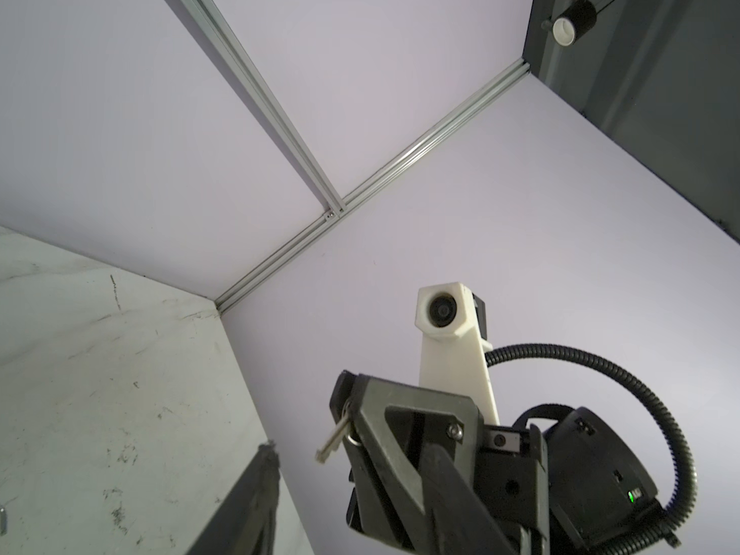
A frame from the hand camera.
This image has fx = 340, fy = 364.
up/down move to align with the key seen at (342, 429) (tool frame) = 3 centimetres down
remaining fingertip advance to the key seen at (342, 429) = 3 centimetres
